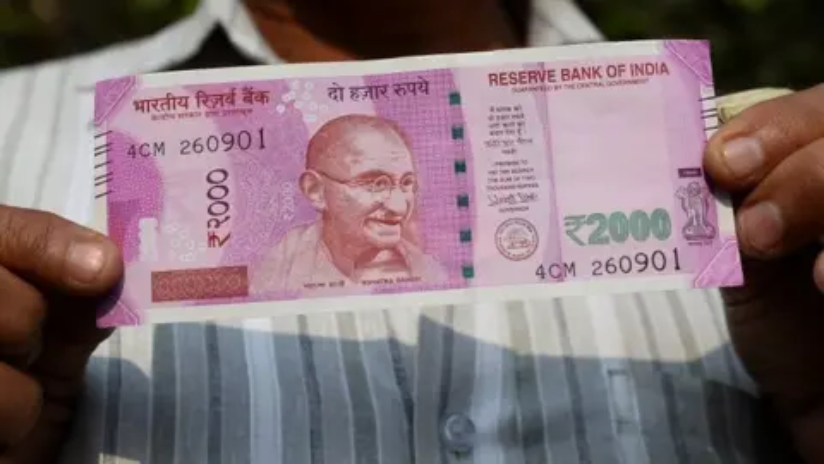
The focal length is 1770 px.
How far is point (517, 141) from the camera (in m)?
0.48
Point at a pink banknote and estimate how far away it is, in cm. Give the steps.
Pixel: (414, 181)
Opposite edges: (100, 196), (697, 165)
Span in the image = √((697 − 100)² + (196 − 165)²) = 598 px
Physical span ≈ 16.1 cm
Distance from the camera = focal length × physical span / span in the image = 1770 × 16.1 / 598 = 47.7 cm
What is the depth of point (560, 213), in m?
0.48
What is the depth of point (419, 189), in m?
0.48
